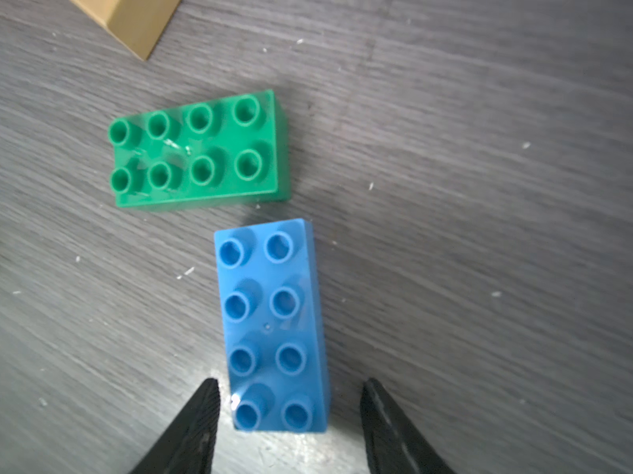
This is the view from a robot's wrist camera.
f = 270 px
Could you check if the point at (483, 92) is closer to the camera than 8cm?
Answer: Nope
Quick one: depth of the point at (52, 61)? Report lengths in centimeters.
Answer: 12.5
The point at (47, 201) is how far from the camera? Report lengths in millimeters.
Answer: 125
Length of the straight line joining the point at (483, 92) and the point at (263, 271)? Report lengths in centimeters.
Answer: 9.4
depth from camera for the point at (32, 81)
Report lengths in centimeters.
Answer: 12.7
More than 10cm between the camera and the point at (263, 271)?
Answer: Nope
